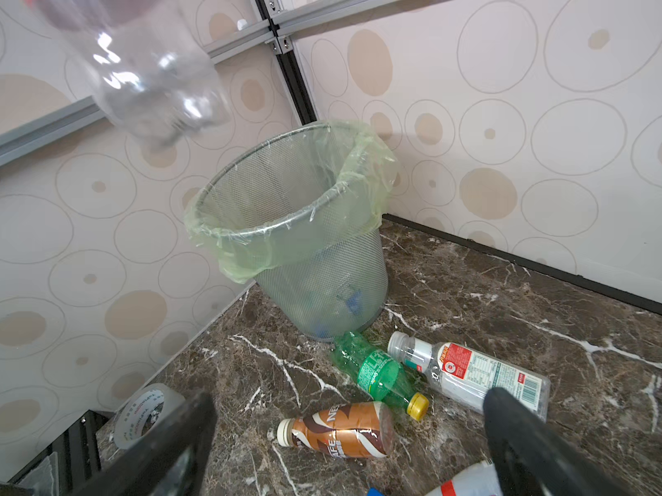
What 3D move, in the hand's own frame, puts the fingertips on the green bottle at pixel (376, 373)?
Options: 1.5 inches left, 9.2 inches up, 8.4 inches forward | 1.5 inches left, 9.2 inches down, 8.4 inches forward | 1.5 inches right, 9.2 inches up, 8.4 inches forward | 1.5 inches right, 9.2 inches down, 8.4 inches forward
1.5 inches right, 9.2 inches down, 8.4 inches forward
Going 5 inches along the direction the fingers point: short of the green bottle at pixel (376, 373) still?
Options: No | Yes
Yes
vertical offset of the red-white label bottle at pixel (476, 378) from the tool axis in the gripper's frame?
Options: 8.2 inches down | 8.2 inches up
8.2 inches down
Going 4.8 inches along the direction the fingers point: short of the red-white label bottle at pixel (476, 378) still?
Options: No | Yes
Yes
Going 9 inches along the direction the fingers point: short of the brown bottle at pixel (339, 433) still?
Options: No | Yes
No
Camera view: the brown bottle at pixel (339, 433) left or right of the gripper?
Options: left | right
left
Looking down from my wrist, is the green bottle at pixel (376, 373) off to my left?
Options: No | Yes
No
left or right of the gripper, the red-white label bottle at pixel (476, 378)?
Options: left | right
right
